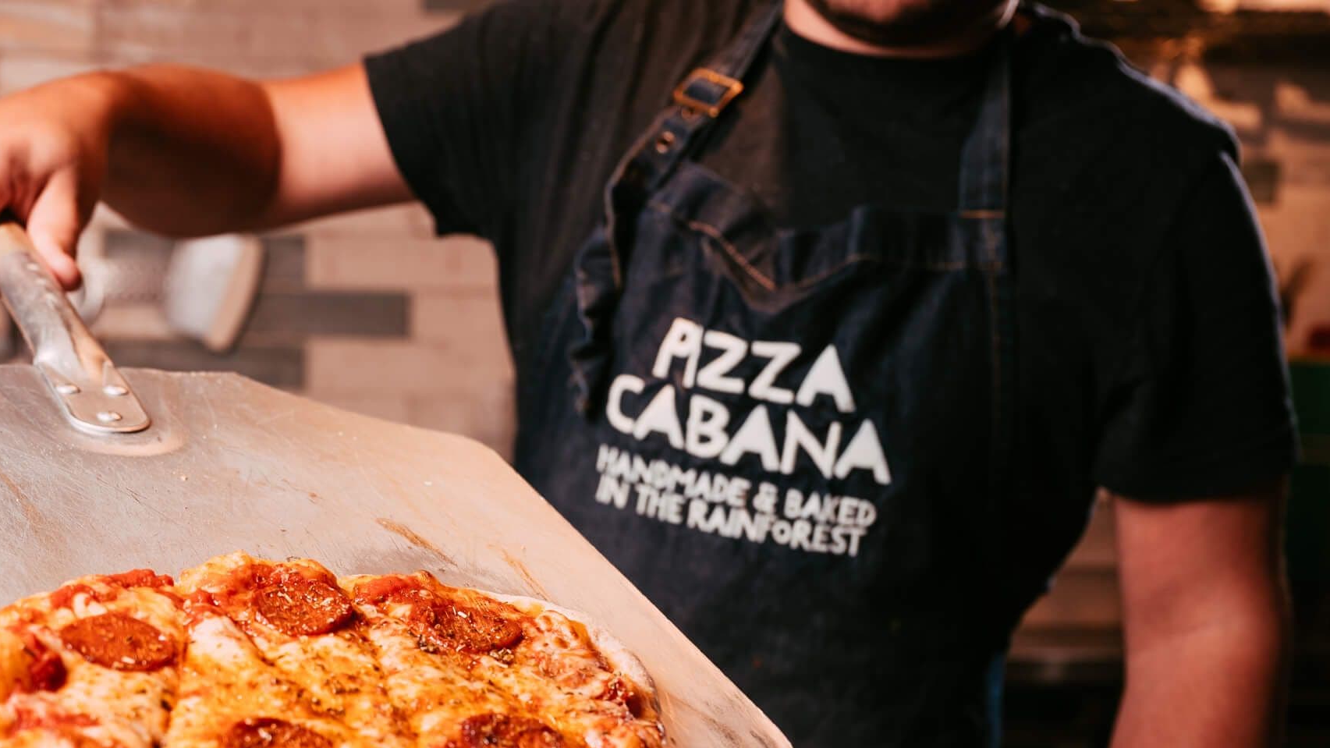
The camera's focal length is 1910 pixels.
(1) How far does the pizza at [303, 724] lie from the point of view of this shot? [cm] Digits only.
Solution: 69.5
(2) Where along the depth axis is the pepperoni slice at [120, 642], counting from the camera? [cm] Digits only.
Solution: 71.4
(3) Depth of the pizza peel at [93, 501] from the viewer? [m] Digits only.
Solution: 0.793
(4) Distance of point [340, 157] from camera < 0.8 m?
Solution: no
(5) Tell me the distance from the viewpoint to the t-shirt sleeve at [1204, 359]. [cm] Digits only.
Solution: 105.7
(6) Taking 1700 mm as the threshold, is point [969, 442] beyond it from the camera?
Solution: no
